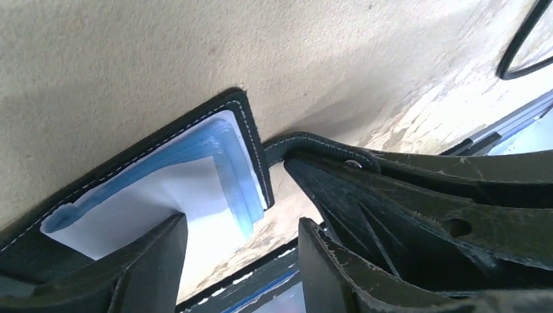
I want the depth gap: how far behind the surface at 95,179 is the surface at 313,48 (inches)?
0.9 in
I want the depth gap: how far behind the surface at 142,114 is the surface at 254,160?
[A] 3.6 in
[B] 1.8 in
[B] 1.8 in
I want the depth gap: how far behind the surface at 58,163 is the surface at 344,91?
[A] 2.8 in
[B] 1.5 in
[A] 2.8 in
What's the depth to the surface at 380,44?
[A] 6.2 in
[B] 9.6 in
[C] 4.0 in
[A] 6.2 in
